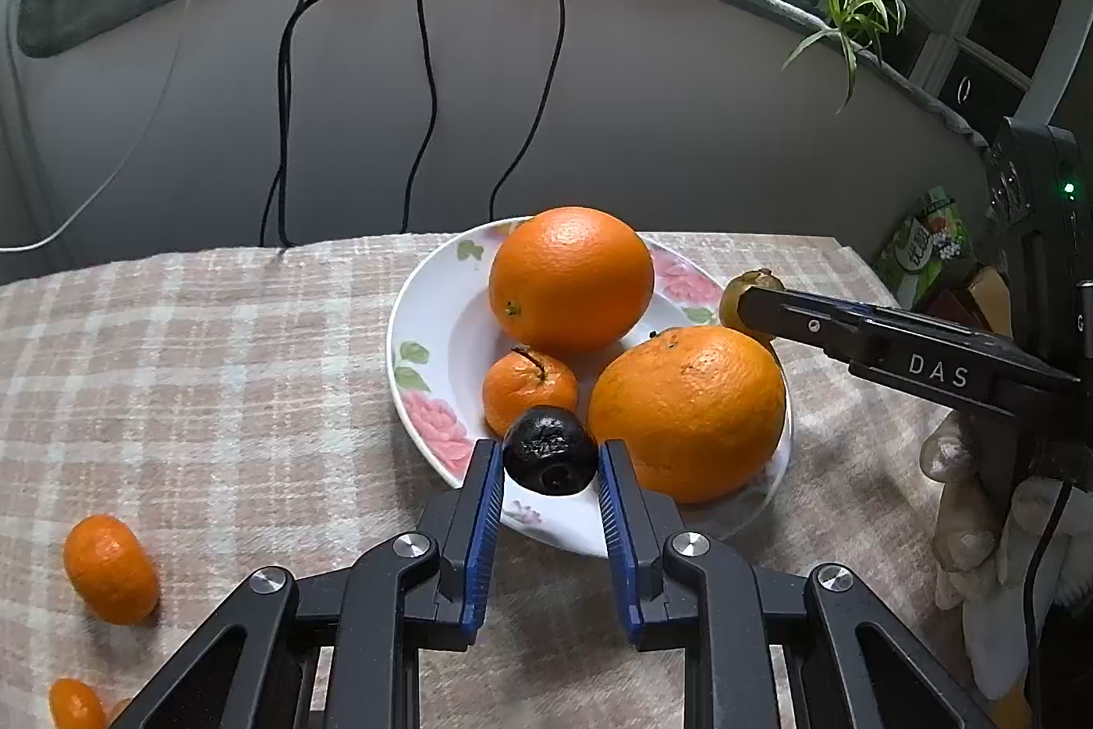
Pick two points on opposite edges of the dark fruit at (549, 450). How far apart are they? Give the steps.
Physical span ≈ 2.5 cm
Opposite edges: (543, 404), (555, 496)
Span in the image = √((555 − 543)² + (496 − 404)²) = 93 px
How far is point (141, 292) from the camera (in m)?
0.19
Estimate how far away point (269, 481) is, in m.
0.15
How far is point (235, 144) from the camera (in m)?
0.30
